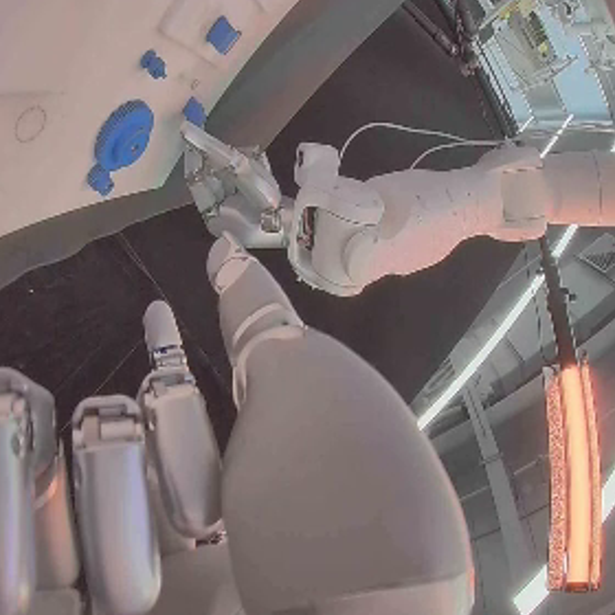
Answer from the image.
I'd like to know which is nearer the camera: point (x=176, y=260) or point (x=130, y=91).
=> point (x=130, y=91)
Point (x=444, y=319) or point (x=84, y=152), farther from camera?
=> point (x=444, y=319)
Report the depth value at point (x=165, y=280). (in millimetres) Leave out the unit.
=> 805
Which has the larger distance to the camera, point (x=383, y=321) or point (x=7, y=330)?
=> point (x=383, y=321)
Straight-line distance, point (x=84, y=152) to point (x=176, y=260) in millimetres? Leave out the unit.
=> 647
